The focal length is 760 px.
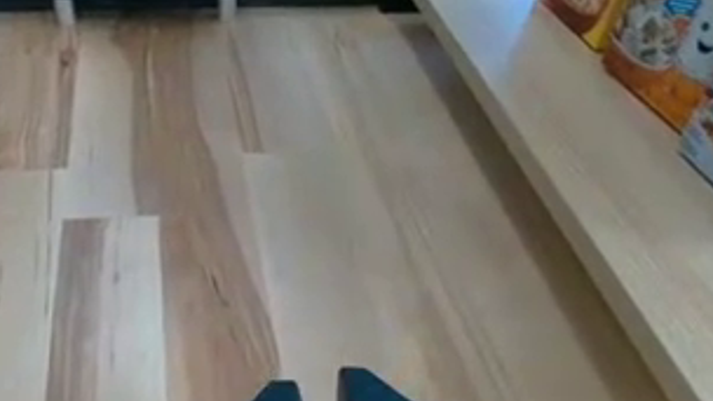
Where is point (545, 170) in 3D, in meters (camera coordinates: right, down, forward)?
(0.078, -0.012, 0.336)

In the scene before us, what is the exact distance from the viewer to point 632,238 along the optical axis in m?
0.306

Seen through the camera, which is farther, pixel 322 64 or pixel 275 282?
pixel 322 64

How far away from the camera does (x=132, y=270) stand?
31.8 cm

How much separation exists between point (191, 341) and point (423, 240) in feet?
0.403

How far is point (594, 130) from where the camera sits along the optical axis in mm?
366

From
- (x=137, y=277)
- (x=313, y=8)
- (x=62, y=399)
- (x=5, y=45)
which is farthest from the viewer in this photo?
(x=313, y=8)

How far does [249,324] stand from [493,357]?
0.098 metres

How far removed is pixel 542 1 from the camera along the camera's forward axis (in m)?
0.470

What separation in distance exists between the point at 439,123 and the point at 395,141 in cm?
3.5

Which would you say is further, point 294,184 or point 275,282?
point 294,184

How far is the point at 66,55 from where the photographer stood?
17.98 inches

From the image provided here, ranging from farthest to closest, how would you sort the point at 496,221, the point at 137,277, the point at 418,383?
the point at 496,221
the point at 137,277
the point at 418,383

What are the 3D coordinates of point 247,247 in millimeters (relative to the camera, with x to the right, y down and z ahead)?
(-50, 21, 340)

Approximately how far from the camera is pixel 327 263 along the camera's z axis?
13.32 inches

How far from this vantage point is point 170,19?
50.7 centimetres

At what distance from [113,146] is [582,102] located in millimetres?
233

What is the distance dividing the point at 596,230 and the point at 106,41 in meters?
0.322

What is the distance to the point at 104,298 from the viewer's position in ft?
0.992

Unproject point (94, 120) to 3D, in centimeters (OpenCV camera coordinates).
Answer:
(-14.3, -4.4, 40.4)

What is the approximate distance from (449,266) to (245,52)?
0.213 metres

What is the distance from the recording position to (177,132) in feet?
1.329

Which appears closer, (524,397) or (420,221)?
(524,397)
